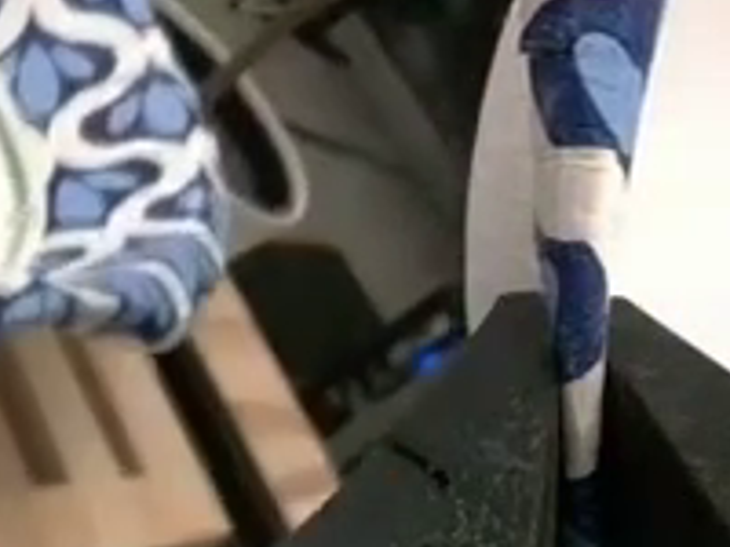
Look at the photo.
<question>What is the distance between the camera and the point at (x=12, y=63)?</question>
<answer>Estimated at 10.7 inches.</answer>
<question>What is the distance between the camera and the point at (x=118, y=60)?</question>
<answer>Estimated at 10.7 inches.</answer>
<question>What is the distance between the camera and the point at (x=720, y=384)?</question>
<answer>Estimated at 3.3 inches.</answer>
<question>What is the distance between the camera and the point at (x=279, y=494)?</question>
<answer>Estimated at 26.3 inches.</answer>
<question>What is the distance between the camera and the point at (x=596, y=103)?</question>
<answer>Estimated at 3.8 inches.</answer>
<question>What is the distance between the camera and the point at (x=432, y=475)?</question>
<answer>Estimated at 2.8 inches.</answer>
